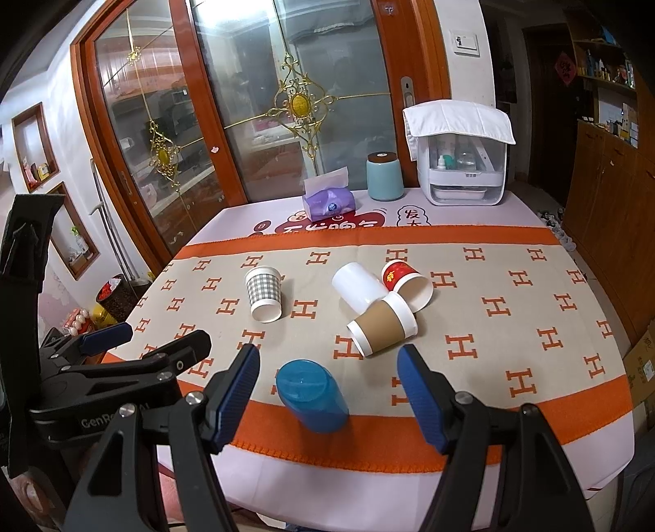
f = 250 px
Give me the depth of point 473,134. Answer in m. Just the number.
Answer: 0.459
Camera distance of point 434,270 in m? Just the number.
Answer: 0.459
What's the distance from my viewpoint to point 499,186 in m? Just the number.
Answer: 0.556
